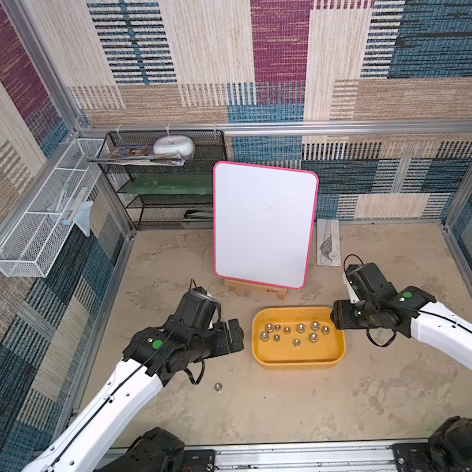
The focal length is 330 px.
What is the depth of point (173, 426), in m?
0.813
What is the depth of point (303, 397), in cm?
85.3
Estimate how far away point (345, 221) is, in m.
1.266
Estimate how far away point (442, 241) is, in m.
1.187
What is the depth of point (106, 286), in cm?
112.1
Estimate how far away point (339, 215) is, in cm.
125.3
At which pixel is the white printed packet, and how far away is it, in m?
(328, 228), 1.204 m
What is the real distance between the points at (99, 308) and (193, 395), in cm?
45.3
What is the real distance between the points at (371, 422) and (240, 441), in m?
0.318
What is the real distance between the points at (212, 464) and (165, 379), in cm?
36.9
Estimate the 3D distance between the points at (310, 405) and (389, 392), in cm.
20.7
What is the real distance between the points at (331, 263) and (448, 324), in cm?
59.4
